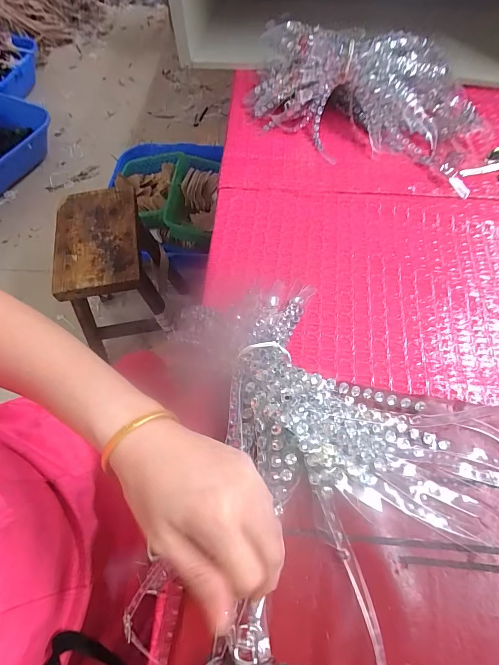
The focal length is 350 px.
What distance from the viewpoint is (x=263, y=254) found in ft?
1.31

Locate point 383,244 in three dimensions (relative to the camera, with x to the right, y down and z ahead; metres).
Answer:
(0.152, -0.098, 0.402)

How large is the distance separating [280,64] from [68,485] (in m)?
0.61

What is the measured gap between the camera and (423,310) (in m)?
0.36

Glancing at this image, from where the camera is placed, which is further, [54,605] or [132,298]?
[132,298]

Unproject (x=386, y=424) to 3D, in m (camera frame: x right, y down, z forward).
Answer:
(0.104, 0.070, 0.258)

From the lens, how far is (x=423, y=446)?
26.0cm

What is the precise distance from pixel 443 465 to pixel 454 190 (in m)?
0.35

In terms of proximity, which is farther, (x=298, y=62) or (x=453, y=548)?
(x=298, y=62)

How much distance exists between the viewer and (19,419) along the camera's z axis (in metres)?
0.42

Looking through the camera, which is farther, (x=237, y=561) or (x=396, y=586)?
(x=396, y=586)

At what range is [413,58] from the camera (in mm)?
461

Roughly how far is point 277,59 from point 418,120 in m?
0.23

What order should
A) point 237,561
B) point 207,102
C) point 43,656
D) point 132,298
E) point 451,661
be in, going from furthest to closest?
1. point 207,102
2. point 132,298
3. point 43,656
4. point 451,661
5. point 237,561

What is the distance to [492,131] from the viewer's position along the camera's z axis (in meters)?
0.51

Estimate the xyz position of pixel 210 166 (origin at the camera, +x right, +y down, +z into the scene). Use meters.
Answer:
(-0.154, -0.645, 1.416)

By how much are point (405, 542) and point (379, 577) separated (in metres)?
0.03

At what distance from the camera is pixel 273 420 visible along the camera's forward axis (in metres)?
0.25

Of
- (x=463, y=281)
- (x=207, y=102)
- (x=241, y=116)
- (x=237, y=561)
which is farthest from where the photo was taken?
(x=207, y=102)

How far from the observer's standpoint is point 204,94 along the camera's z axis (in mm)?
2179

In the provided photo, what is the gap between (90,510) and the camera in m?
0.35

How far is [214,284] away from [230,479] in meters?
0.24

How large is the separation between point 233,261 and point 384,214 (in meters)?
0.19
